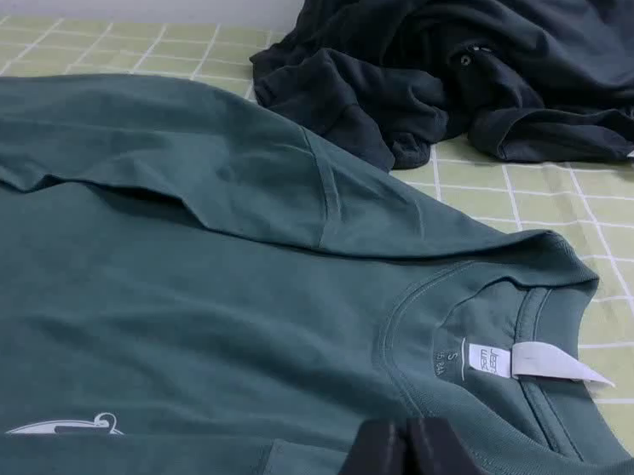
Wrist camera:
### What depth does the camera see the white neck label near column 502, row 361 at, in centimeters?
Roughly 35.2 cm from the viewpoint.

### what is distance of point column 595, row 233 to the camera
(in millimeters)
Point column 595, row 233 sits about 459 mm away.

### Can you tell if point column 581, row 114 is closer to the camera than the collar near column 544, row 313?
No.

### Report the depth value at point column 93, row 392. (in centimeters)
About 33.1 cm.

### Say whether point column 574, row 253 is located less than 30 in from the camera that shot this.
Yes.

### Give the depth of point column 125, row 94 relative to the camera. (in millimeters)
Depth: 499 mm.

